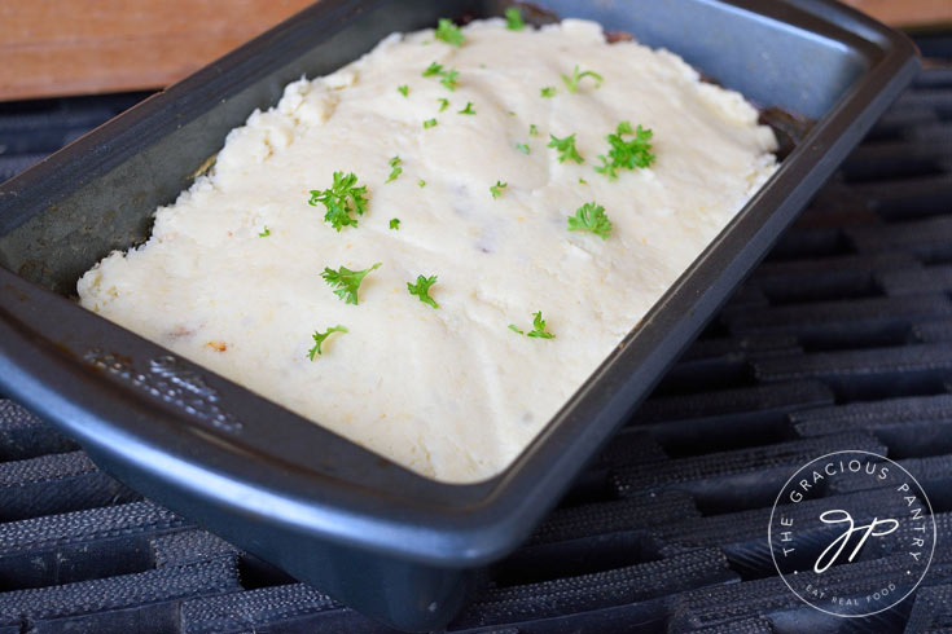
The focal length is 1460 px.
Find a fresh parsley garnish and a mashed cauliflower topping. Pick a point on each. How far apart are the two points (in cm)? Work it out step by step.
Fresh parsley garnish: at (341, 201), depth ≈ 41.3 cm
Mashed cauliflower topping: at (446, 232), depth ≈ 41.5 cm
Offset across the image ≈ 3.1 cm
Depth offset = 41.5 - 41.3 = 0.2 cm
Total distance = √(offset across the image² + depth offset²) = √(3.1² + 0.2²) = 3.1 cm
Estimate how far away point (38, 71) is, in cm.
54.9
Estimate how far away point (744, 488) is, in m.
0.432
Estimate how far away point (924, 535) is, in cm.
42.1
